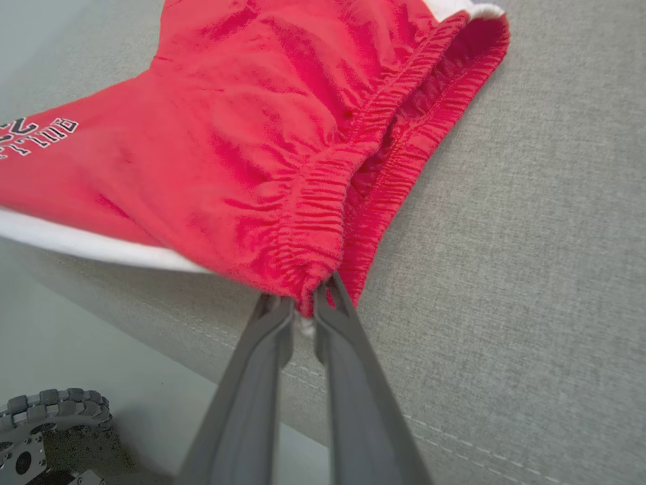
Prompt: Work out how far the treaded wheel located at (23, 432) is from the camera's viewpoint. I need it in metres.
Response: about 0.309 metres

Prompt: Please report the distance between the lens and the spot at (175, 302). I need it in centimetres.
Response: about 19.2 centimetres

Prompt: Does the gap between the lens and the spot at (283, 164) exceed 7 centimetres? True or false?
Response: true

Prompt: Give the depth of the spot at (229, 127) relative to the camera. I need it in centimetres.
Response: about 16.2 centimetres

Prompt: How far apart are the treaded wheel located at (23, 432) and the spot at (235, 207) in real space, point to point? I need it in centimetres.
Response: about 40.0 centimetres

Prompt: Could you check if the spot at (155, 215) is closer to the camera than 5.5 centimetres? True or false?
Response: false

